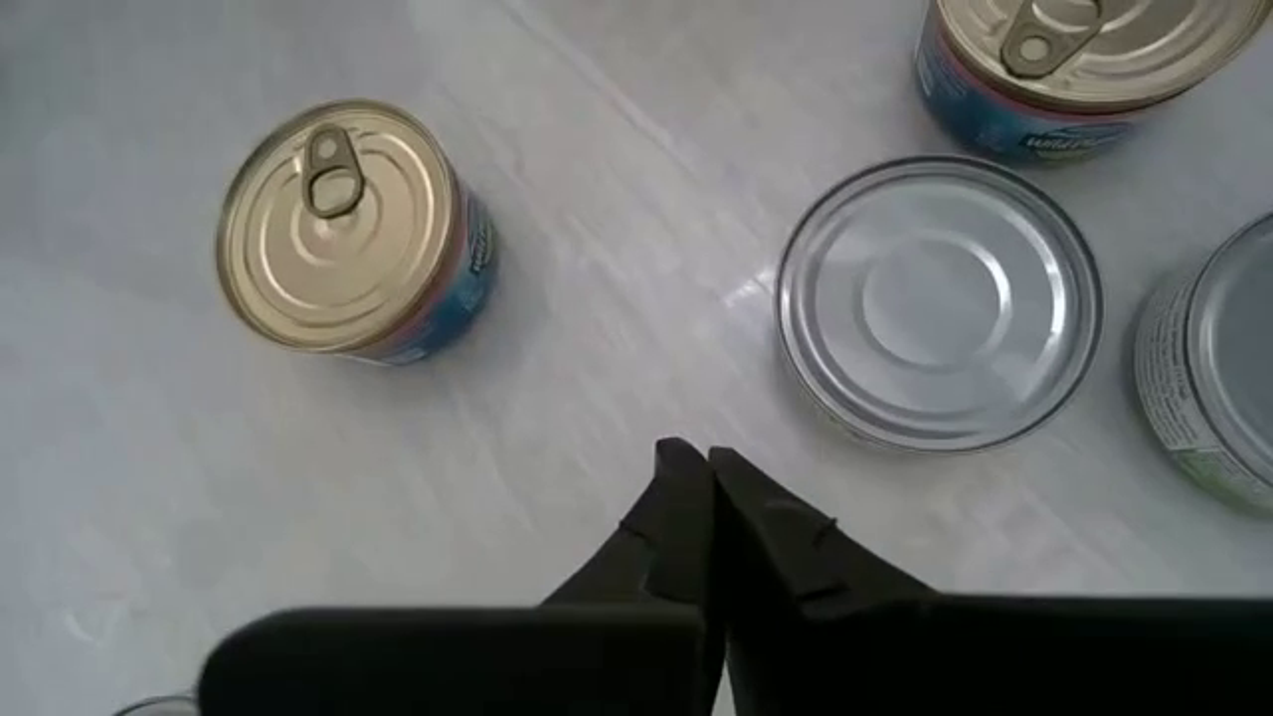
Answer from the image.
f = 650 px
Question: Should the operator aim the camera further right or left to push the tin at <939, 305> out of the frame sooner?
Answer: left

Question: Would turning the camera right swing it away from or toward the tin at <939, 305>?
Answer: toward

